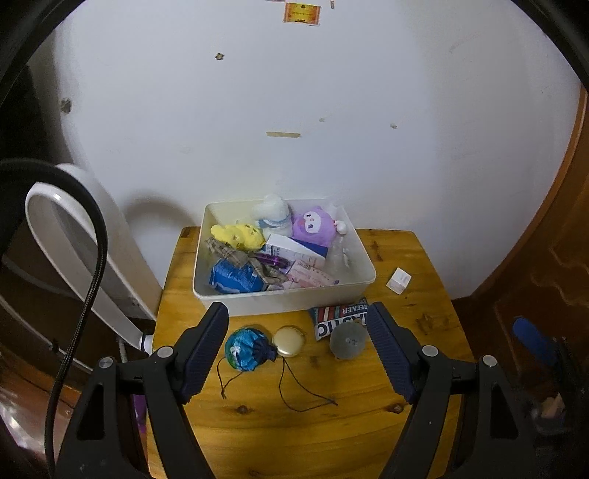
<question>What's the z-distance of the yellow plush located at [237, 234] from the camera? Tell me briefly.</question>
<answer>It's about 43.8 cm away.</answer>
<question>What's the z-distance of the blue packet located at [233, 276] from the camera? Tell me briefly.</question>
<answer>It's about 38.5 cm away.</answer>
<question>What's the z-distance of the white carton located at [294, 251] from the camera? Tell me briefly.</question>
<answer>It's about 41.6 cm away.</answer>
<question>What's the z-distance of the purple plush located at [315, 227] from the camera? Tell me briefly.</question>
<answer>It's about 45.4 cm away.</answer>
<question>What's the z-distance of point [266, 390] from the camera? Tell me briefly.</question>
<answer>It's about 30.3 cm away.</answer>
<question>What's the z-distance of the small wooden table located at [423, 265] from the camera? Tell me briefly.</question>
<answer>It's about 52.1 cm away.</answer>
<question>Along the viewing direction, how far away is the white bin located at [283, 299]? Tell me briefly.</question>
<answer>I'd estimate 35.4 cm.</answer>
